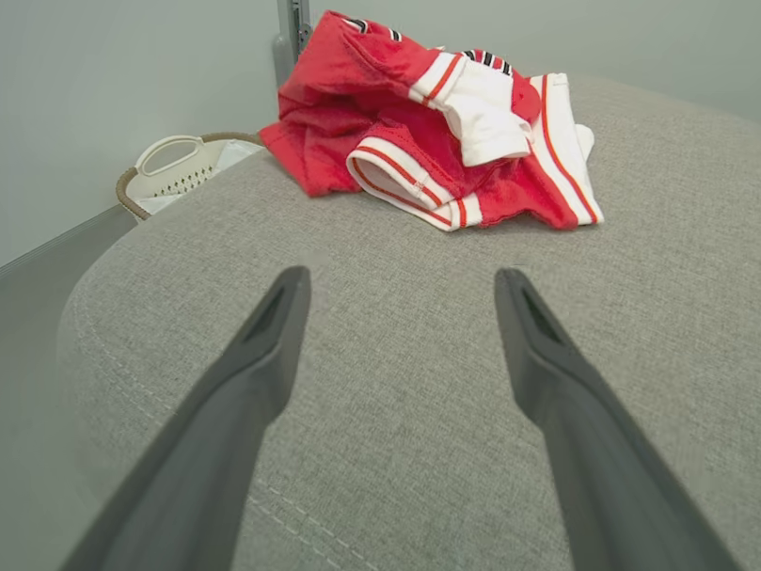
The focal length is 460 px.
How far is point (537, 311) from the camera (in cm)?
9.1
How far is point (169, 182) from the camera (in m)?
0.689
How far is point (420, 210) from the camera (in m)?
0.261
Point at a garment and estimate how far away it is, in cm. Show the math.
Position in the image: (420, 125)
Edge pixels: (280, 92), (585, 171)
Span in the image = √((585 − 280)² + (171 − 92)²) = 315 px
Actual span ≈ 19.2 cm
Depth = focal length × actual span / span in the image = 460 × 19.2 / 315 = 28.0 cm
